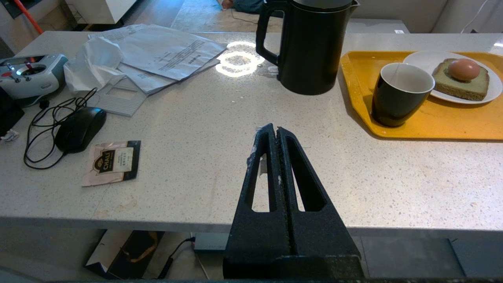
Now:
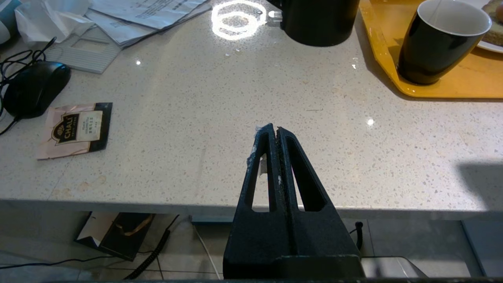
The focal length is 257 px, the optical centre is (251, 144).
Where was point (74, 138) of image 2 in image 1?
[111, 169]
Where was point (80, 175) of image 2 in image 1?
[116, 199]
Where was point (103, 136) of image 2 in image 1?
[134, 168]
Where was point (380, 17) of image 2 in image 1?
[357, 72]
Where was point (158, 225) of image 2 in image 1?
[161, 253]
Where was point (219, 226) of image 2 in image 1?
[221, 254]
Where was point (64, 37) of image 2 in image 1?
[101, 86]
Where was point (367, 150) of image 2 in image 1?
[346, 180]
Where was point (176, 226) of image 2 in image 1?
[179, 254]
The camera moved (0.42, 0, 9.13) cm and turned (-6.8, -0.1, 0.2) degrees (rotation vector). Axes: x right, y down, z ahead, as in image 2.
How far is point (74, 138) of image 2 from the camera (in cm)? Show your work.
In image 1: (111, 169)
Lens distortion: small
Corrected for the turn = (111, 169) rotated by (6.8, 0.1, -0.2) degrees = (112, 139)
Shift in x = 112 - 74 = 38 px
Pixels from centre = 112 - 251 = -139 px
Depth = (focal length * move right - pixels from centre * move ahead) / shift = (257 * 0.42 - (-139) * 9.13) / 38 = (107.94 - (-1269.07)) / 38 = 1377.01 / 38 = 36.2 cm
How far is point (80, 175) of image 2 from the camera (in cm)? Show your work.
In image 1: (116, 199)
Lens distortion: small
Corrected for the turn = (116, 199) rotated by (6.8, 0.1, -0.2) degrees = (119, 168)
Shift in x = 119 - 80 = 39 px
Pixels from centre = 119 - 251 = -132 px
Depth = (focal length * move right - pixels from centre * move ahead) / shift = (257 * 0.42 - (-132) * 9.13) / 39 = (107.94 - (-1205.16)) / 39 = 1313.1 / 39 = 33.7 cm
